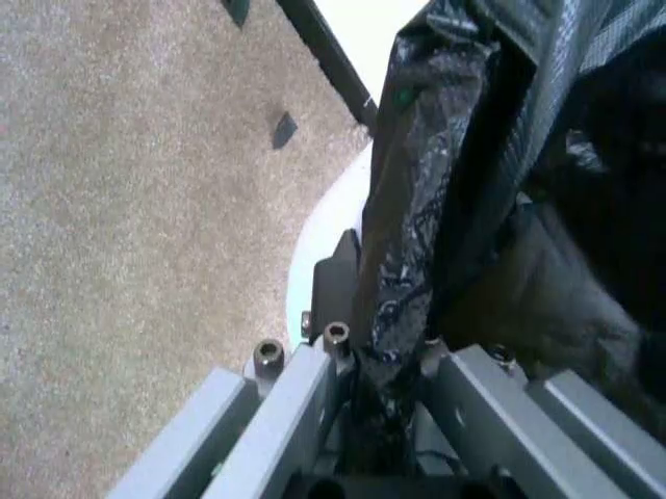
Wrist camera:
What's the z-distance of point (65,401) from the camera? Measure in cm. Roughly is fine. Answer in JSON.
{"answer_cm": 35}
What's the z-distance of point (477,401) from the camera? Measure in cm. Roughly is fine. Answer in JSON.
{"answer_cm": 7}
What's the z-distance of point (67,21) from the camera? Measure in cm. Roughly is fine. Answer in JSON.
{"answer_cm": 32}
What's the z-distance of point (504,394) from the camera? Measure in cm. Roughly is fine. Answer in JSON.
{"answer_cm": 7}
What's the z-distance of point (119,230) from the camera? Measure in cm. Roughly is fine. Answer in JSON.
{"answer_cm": 37}
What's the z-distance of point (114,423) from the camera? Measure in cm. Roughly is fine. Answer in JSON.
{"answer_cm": 38}
